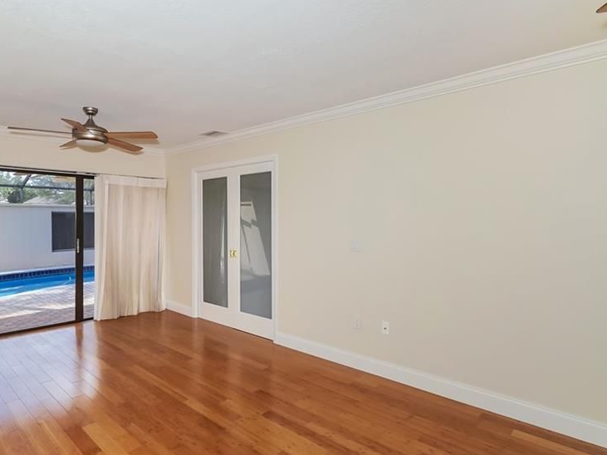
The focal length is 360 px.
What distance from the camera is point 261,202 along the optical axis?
464 cm

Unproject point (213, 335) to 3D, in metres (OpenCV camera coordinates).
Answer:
(-1.21, 1.40, 4.70)

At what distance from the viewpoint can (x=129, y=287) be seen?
5.42m

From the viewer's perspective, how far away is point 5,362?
349 cm

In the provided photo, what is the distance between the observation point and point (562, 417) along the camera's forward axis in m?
2.89

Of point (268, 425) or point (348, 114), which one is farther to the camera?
point (348, 114)

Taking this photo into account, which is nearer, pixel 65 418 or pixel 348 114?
pixel 65 418

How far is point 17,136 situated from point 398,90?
4667mm

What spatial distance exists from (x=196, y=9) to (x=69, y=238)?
461 centimetres

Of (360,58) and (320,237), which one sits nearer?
(360,58)

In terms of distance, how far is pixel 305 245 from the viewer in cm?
420

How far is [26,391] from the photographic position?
2.95 metres

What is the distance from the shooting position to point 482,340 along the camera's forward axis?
10.4 feet

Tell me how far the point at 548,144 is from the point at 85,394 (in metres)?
4.18

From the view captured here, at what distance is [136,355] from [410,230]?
10.4 feet

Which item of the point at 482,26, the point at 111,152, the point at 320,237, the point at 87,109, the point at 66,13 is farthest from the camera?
the point at 111,152

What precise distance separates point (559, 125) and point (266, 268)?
3221 millimetres

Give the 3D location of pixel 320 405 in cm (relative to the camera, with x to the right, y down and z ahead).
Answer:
(12, 144, 307)

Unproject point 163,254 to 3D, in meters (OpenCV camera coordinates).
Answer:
(-2.39, 0.45, 5.87)

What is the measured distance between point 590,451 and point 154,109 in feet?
14.6

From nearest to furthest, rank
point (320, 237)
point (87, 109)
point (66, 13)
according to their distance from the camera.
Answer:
point (66, 13), point (87, 109), point (320, 237)

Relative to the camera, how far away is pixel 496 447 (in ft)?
8.79

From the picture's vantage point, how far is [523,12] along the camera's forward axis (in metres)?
2.14
